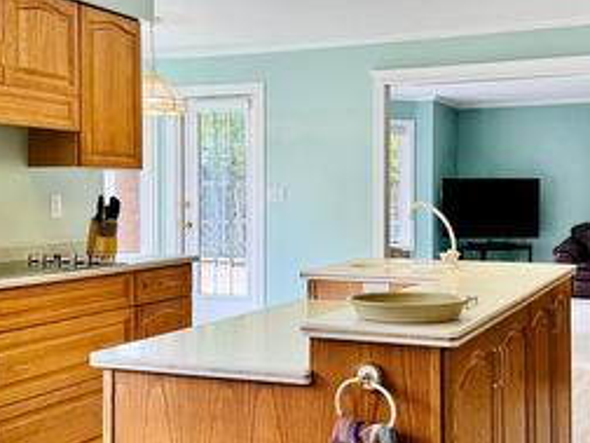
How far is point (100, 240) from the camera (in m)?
4.004
